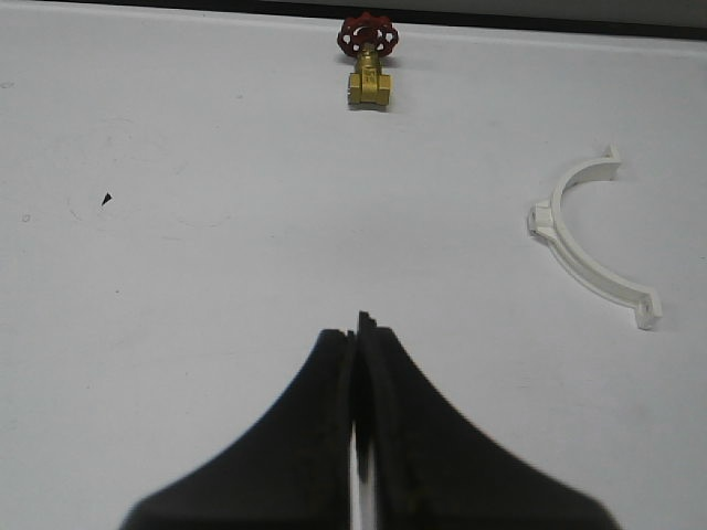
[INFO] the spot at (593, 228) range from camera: 15.9 inches.
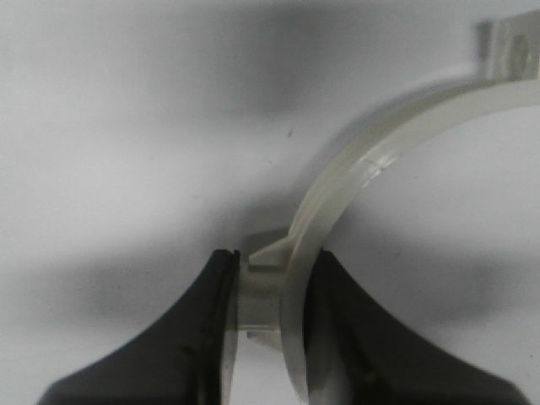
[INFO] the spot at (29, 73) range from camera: 4.6 inches.
